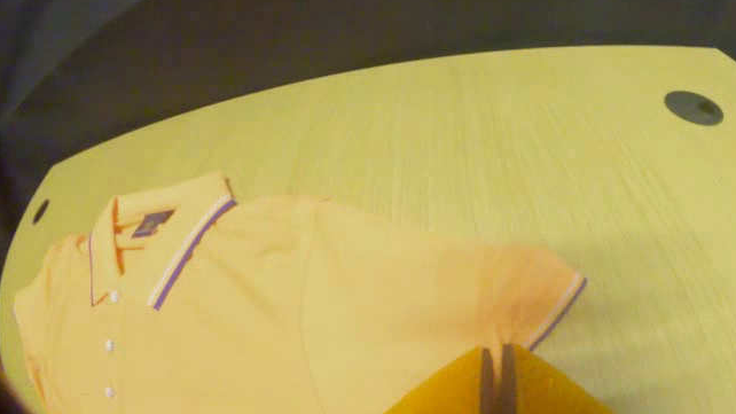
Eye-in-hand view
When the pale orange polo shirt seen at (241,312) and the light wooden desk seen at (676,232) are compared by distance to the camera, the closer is the light wooden desk.
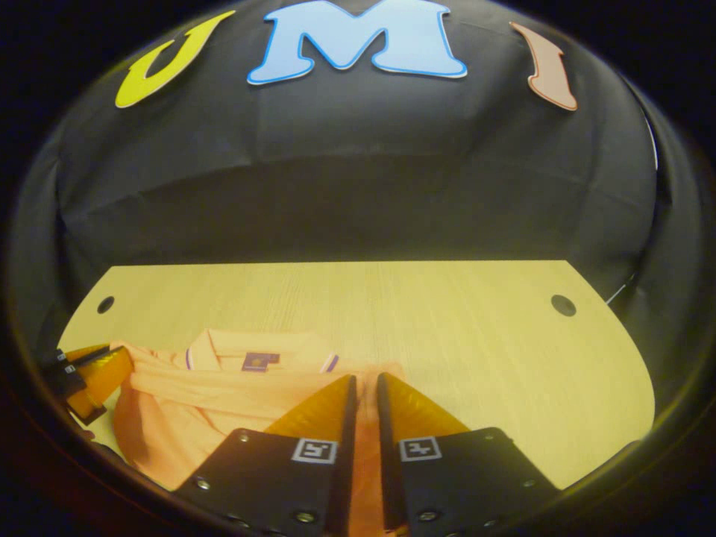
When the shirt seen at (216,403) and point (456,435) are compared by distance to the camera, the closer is point (456,435).
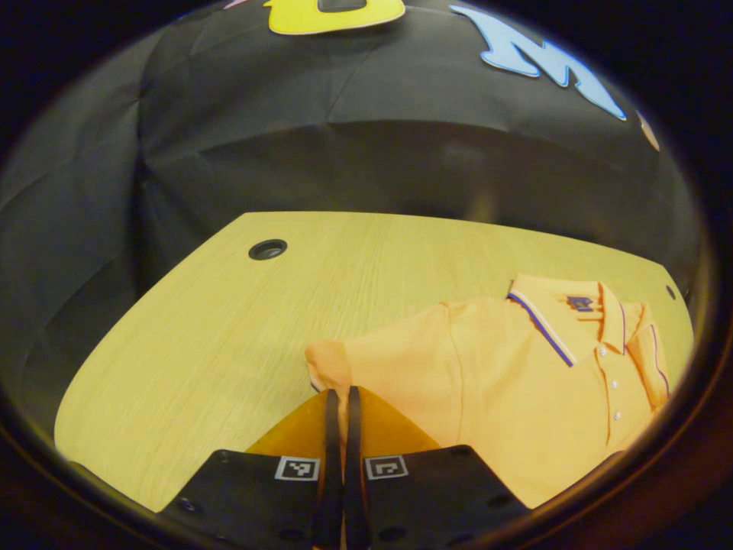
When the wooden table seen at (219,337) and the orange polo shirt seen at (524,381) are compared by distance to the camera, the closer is the orange polo shirt.
